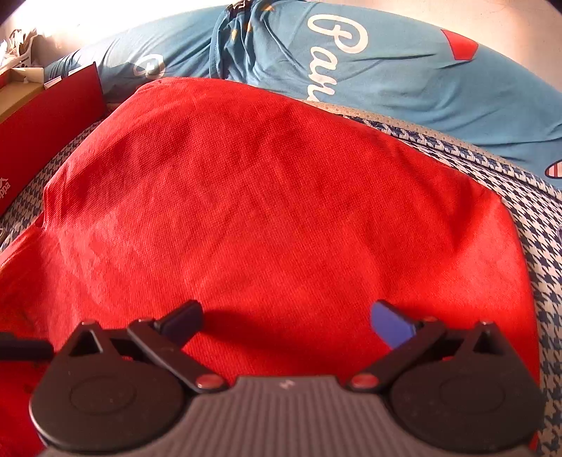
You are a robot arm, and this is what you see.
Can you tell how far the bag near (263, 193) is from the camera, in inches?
7.2
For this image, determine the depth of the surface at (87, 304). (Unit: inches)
5.7
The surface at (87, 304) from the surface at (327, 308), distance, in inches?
6.6
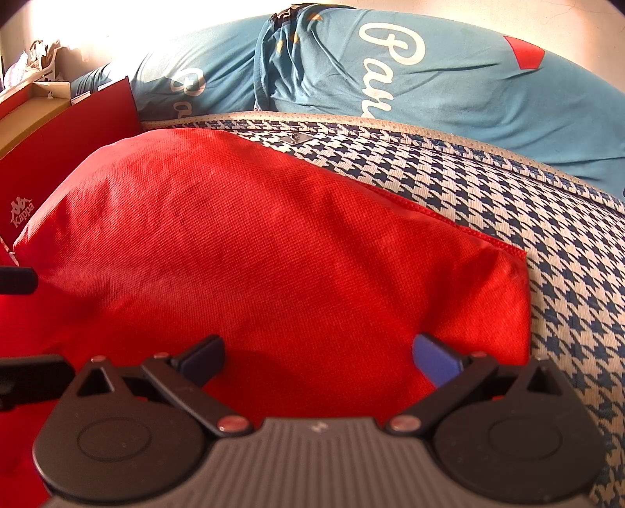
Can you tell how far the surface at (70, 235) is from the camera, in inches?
7.2
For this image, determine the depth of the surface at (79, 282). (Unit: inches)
7.0
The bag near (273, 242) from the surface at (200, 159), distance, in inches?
3.1
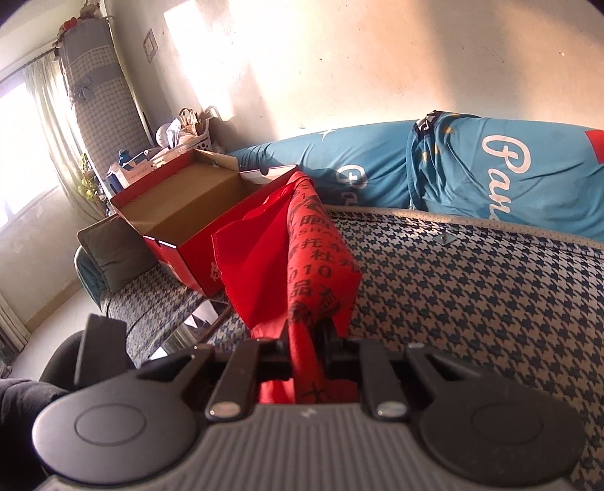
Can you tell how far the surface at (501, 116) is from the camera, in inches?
14.3
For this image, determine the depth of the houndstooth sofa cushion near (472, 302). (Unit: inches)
11.6
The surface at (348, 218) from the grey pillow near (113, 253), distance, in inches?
25.1
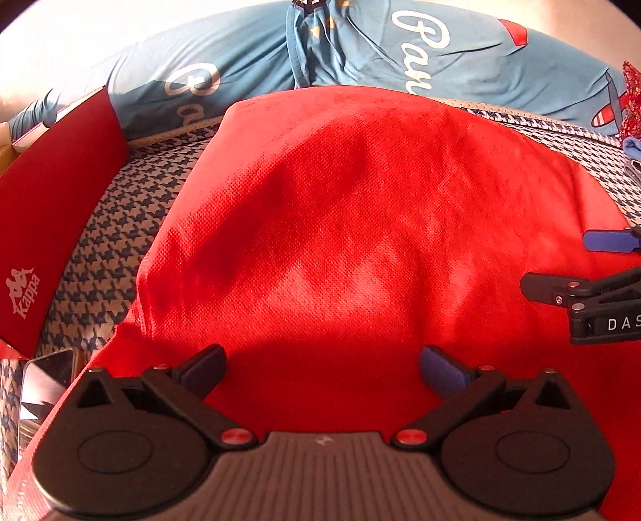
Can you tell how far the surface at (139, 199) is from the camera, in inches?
10.4
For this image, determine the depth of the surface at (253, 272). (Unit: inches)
6.7
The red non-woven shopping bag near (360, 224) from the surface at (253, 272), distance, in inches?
2.8
